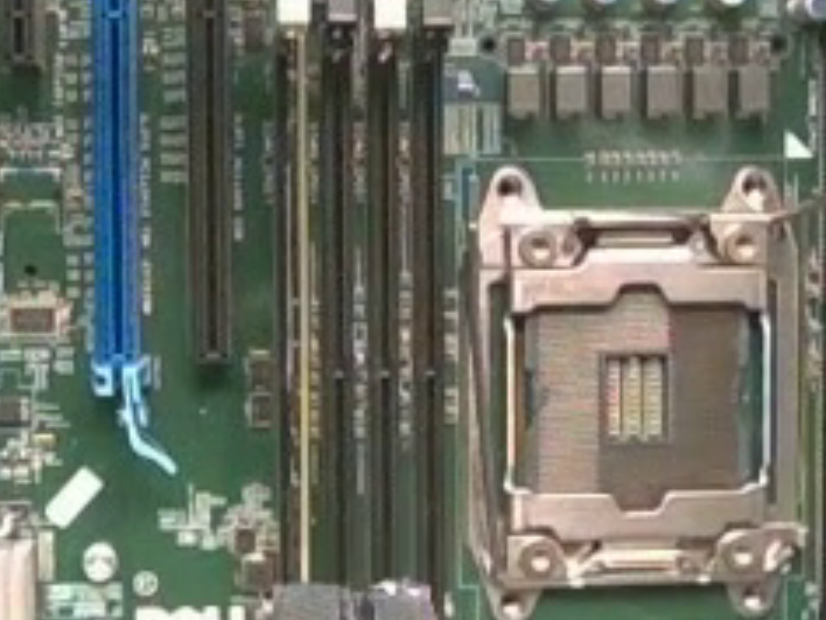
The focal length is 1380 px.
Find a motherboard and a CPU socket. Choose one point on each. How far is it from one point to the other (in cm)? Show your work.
Motherboard: at (435, 176), depth ≈ 31.1 cm
CPU socket: at (628, 415), depth ≈ 31.6 cm
Offset in the image plane ≈ 7.0 cm
Depth offset = 31.6 - 31.1 = 0.5 cm
Straight-line distance = √(offset in the image plane² + depth offset²) = √(7.0² + 0.5²) = 7.0 cm
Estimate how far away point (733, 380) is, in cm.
31.7
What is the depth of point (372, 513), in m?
0.31
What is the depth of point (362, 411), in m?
0.31
